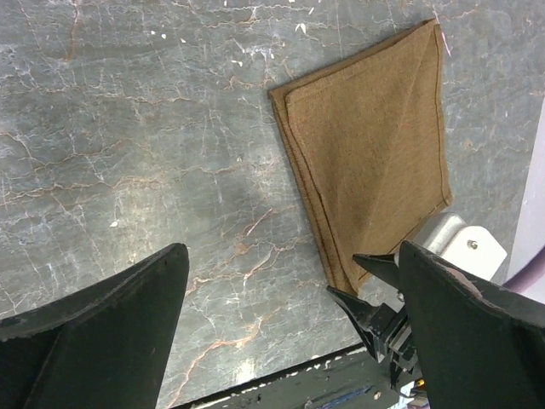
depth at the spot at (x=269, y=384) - 0.373m.
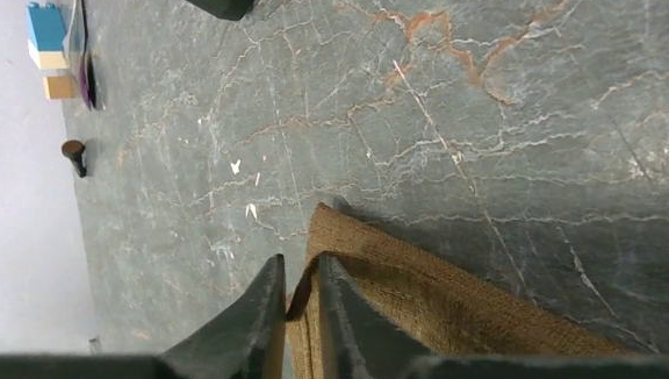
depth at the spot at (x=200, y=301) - 0.327m.
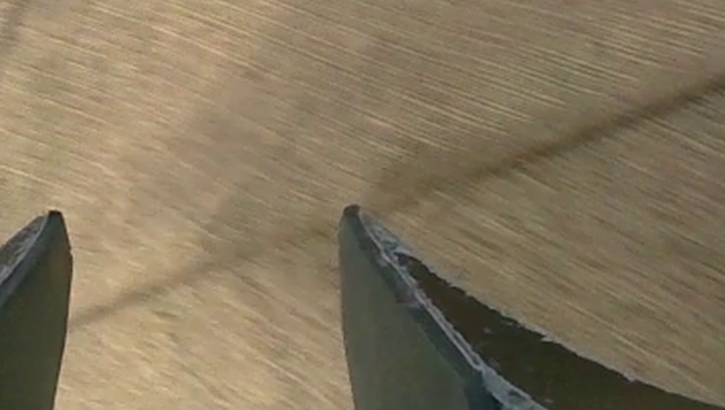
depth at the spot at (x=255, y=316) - 0.191m.
